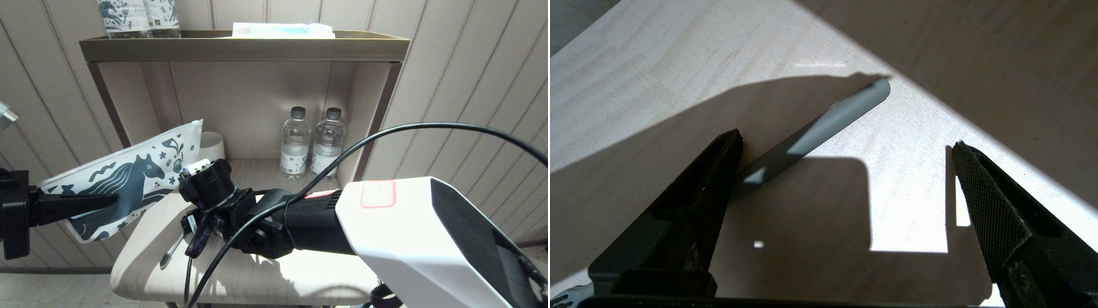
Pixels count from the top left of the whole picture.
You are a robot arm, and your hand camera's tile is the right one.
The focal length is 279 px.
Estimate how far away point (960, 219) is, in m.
0.130
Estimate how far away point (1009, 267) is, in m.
0.081
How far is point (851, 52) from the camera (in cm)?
14.2
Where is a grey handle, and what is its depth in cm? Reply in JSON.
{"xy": [824, 124], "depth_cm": 12.8}
